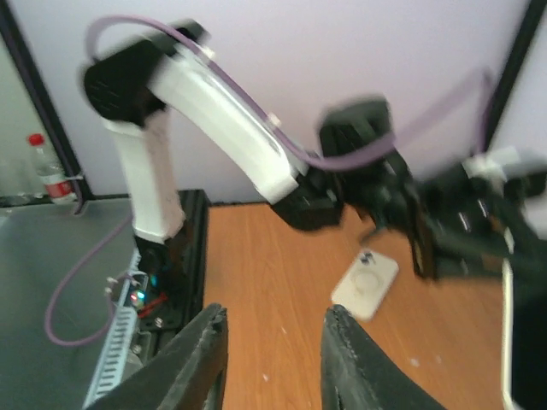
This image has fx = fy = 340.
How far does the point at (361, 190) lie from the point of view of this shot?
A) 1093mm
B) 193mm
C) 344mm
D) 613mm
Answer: C
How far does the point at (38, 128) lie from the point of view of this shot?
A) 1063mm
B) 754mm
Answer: B
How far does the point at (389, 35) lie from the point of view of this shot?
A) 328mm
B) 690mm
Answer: B
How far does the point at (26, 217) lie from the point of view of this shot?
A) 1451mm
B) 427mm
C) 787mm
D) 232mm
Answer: C
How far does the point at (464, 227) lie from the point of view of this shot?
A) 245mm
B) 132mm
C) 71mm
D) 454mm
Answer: A
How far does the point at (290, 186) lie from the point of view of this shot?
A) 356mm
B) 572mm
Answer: A
